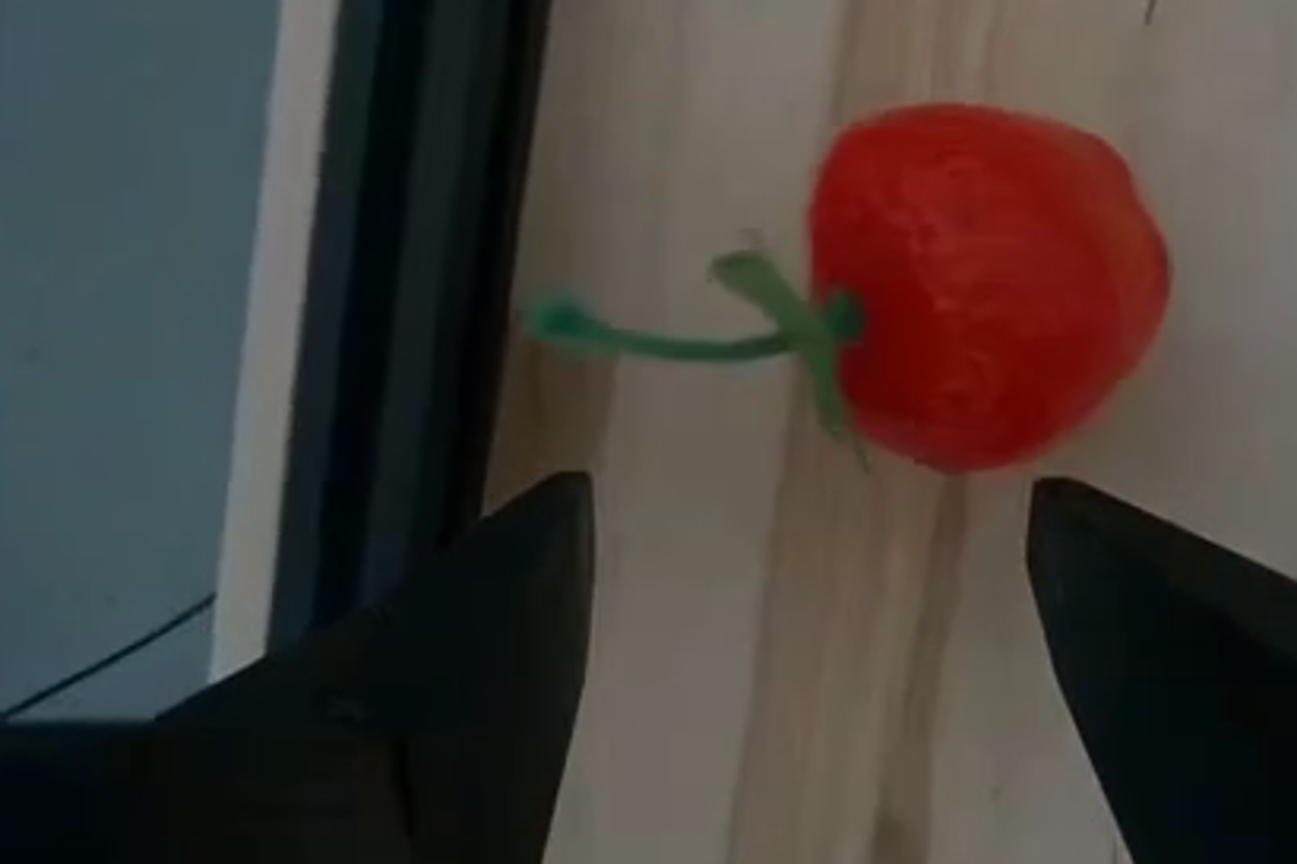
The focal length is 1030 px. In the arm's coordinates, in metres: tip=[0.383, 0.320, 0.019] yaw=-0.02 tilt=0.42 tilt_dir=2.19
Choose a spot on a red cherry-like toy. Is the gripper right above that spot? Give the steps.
Red cherry-like toy: pixel (985, 289)
Spot straight below the gripper: (849, 492)
Offset right in the picture ≈ 0.018 m
Offset up in the picture ≈ 0.024 m
Picture right, in the arm's axes = (cos(yaw), sin(yaw)) = (cos(-0.02), sin(-0.02)) = (1.000, -0.020)
Picture up, in the arm's axes = (-sin(yaw), cos(yaw)) = (0.020, 1.000)
Move = offset right · picture right + offset up · picture up = 0.018 · (1.000, -0.020) + 0.024 · (0.020, 1.000) = (0.018, 0.024) m
New position = tip + move = (0.383, 0.320) + (0.018, 0.024) = (0.401, 0.344) m
Length of the move = √(0.018² + 0.024²) = 0.030 m
Lined up (within 0.02 m)? 0.030 ≥ 0.02, so no
